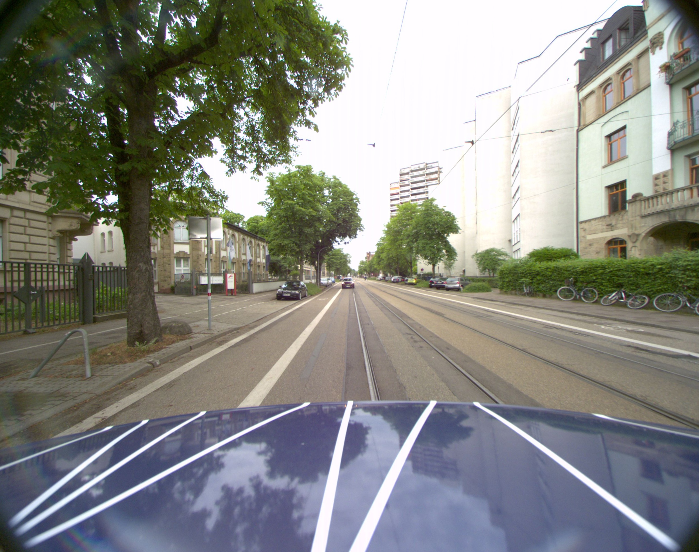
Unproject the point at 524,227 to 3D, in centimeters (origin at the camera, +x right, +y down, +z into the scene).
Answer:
(1775, -528, 2509)

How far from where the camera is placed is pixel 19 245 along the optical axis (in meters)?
10.7

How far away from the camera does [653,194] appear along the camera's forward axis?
13.6 meters

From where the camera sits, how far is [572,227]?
76.6 ft

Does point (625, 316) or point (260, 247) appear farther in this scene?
point (260, 247)

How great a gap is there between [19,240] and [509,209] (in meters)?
41.3

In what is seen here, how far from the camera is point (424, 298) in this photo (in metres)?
18.6

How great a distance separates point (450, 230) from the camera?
31.0 metres

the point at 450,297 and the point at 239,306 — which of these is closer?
the point at 239,306

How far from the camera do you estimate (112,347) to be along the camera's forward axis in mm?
6059

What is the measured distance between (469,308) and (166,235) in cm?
1281

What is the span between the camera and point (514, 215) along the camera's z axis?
1167 inches

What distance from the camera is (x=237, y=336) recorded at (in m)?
7.38

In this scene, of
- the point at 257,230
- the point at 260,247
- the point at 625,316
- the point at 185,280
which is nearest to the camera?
the point at 625,316

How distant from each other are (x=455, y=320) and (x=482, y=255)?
81.4 ft

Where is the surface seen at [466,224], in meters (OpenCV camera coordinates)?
(18.32, -8.61, 38.82)

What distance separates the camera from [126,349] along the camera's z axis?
5101 millimetres

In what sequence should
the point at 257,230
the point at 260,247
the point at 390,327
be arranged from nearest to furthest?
1. the point at 390,327
2. the point at 260,247
3. the point at 257,230

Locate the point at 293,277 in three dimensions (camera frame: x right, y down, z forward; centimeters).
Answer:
(-1000, -18, 4261)

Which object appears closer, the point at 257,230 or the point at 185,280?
the point at 185,280

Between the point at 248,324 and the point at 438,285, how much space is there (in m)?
22.4

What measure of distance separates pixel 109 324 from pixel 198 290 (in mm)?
12437

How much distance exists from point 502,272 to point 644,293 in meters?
8.91
